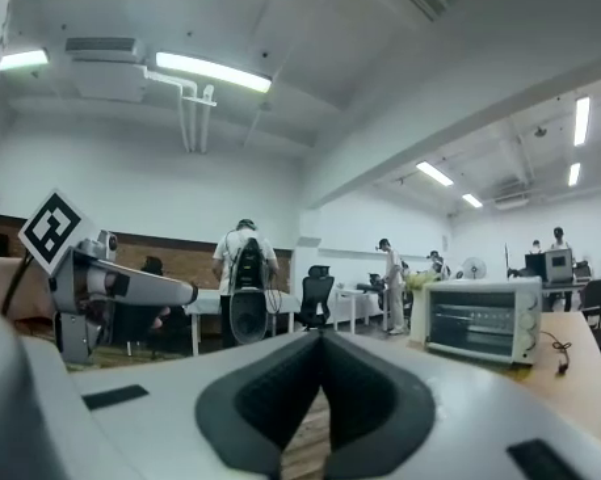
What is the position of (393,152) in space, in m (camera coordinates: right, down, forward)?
(0.772, -0.749, 1.473)

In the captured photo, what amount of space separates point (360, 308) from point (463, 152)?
3738 mm

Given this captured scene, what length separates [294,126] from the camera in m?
2.769

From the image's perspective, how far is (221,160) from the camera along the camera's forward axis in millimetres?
2761

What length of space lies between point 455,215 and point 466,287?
20.646ft

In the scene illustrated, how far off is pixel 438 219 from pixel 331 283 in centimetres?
447.7

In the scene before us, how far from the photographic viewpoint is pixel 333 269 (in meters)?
3.430

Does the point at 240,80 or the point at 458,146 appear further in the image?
the point at 458,146

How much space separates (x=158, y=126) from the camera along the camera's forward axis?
240.5 centimetres

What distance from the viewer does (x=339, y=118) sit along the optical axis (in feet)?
7.601

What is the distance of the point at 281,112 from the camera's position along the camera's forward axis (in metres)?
2.492

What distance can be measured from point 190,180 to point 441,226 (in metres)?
6.157

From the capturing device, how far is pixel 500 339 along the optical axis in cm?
39.6

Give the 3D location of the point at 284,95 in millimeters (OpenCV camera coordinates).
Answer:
(-258, -1843, 2196)

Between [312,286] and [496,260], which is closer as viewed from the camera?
[312,286]

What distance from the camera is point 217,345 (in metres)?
2.391

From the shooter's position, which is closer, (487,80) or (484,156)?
(487,80)
